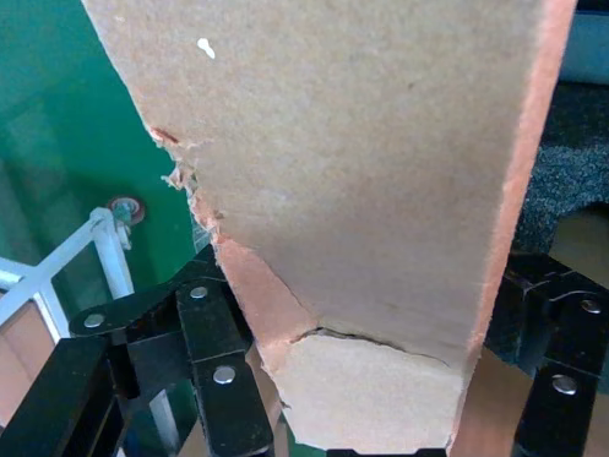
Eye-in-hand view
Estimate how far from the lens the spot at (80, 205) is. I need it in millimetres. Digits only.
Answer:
1607
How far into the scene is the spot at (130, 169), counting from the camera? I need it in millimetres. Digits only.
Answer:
1426
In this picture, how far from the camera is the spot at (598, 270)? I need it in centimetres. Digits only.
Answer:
31.2
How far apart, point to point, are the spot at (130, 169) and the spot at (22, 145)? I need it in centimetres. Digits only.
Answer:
37.1
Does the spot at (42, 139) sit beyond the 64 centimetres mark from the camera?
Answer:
Yes
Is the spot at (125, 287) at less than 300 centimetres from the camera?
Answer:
Yes
